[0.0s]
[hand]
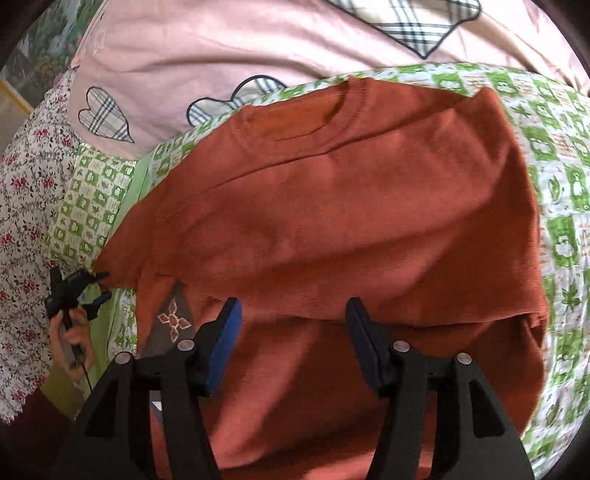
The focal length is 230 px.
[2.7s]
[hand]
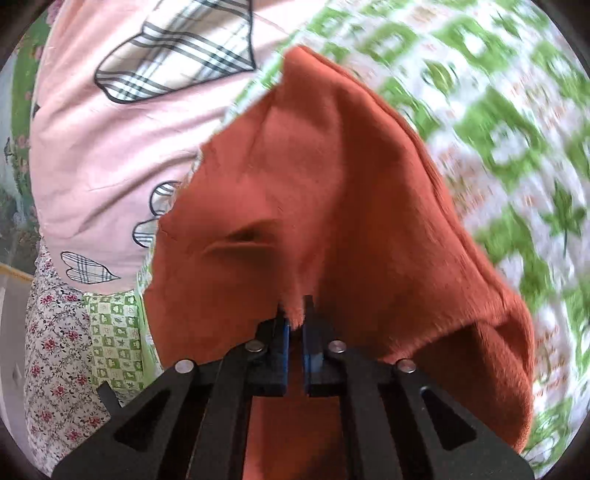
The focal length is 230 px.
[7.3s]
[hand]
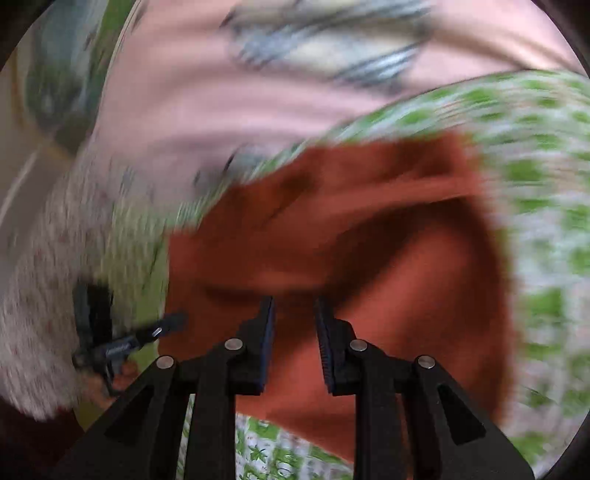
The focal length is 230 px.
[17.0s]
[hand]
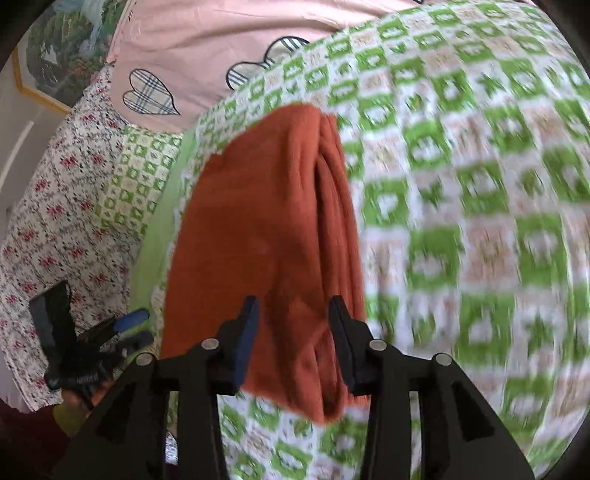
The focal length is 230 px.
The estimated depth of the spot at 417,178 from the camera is 6.0 inches.
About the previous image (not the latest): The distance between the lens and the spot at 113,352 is 6.3 inches.
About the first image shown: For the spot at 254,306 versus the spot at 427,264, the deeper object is the spot at 254,306.
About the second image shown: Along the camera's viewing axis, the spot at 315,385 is 2.6 inches out.
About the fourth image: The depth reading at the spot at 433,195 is 5.6 inches.
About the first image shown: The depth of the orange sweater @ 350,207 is 7.2 inches.
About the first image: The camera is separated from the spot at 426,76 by 7.2 inches.
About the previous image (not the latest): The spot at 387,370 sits 2.5 inches from the camera.
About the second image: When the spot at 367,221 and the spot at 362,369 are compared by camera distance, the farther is the spot at 367,221.
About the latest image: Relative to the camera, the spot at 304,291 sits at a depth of 5.5 inches.
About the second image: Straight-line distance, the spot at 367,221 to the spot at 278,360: 3.8 inches.
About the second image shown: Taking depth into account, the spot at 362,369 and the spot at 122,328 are 29.6 inches apart.
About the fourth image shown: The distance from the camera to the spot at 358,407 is 5.1 inches.
